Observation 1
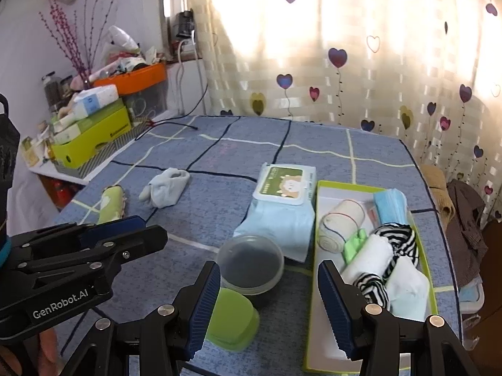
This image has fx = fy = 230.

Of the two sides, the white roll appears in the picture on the right.
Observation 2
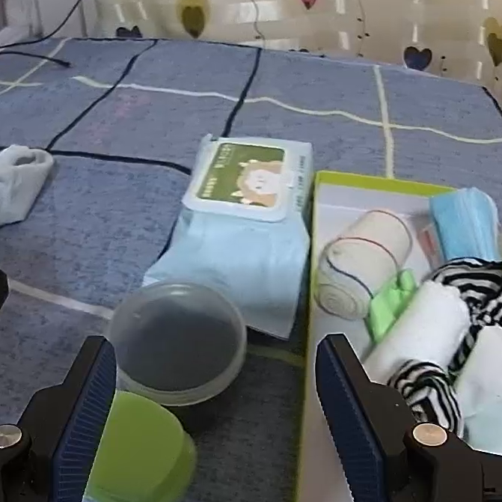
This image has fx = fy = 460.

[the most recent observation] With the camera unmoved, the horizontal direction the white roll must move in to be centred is left.
